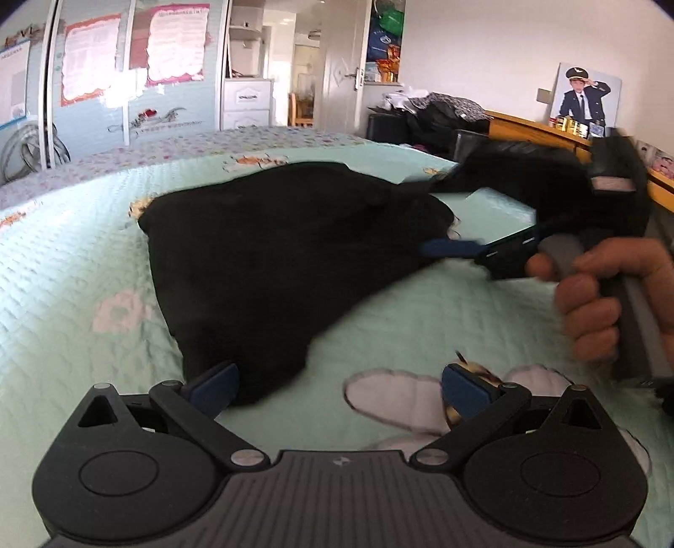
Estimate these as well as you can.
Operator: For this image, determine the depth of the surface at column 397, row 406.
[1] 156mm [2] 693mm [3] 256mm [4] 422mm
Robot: 1
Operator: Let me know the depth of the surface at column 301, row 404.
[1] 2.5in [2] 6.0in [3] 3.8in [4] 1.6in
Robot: 2
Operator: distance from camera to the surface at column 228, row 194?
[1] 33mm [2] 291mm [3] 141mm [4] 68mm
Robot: 2
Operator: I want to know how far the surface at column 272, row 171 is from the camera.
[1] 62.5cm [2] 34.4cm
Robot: 2
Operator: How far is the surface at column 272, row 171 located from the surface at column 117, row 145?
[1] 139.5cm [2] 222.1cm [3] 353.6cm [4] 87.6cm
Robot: 2
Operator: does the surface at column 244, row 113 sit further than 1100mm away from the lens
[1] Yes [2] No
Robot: 1
